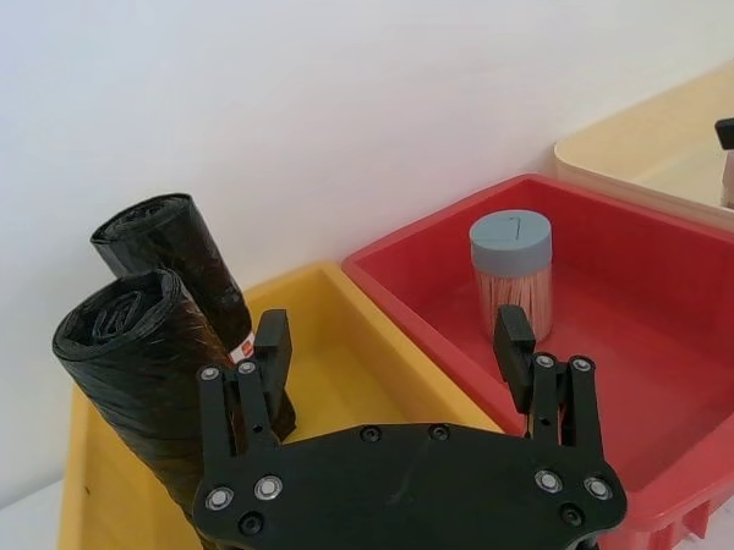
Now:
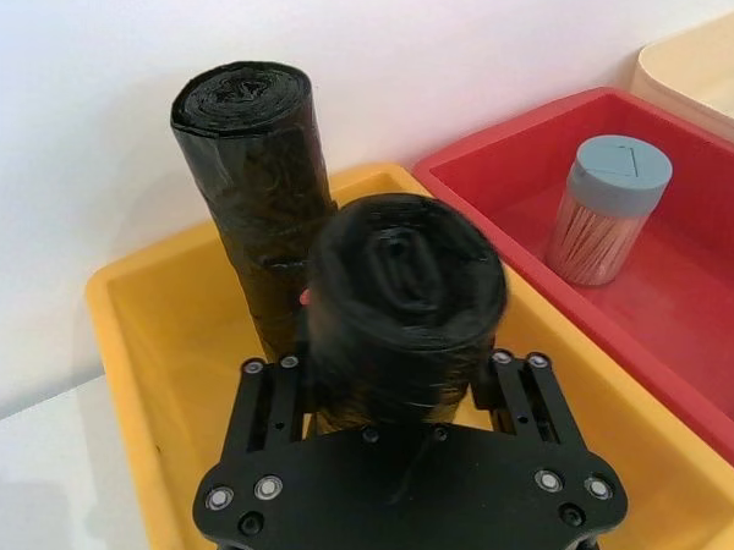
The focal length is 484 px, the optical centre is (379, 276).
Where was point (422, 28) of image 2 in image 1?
[328, 155]
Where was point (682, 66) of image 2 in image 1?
[618, 147]
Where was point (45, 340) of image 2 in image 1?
[50, 426]
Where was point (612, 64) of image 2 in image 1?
[536, 156]
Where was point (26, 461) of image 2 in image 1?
[22, 531]
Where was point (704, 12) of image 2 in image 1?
[622, 102]
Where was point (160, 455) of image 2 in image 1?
[90, 495]
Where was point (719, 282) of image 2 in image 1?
[653, 330]
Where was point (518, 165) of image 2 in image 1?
[448, 250]
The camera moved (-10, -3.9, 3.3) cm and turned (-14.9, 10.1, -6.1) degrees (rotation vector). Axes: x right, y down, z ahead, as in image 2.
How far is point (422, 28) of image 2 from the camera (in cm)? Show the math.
Match in image 1: (328, 155)
Lens distortion: small
Without the rotation = (328, 155) rotated by (14.9, -10.1, 6.1) degrees = (251, -10)
Disparity in x = 251 - 422 = -171 px
Pixels from centre = 251 - 379 = -128 px
Depth = (focal length * move right - pixels from centre * move ahead) / disparity = (484 * (-10) - (-128) * 3.3) / (-171) = (-4840 - (-422.4)) / (-171) = -4417.6 / (-171) = 25.8 cm
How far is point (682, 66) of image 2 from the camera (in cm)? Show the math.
Match in image 1: (618, 147)
Lens distortion: small
Without the rotation = (618, 147) rotated by (14.9, -10.1, 6.1) degrees = (556, 38)
Disparity in x = 556 - 682 = -126 px
Pixels from centre = 556 - 379 = 177 px
Depth = (focal length * move right - pixels from centre * move ahead) / disparity = (484 * (-10) - 177 * 3.3) / (-126) = (-4840 - 584.1) / (-126) = -5424.1 / (-126) = 43.0 cm
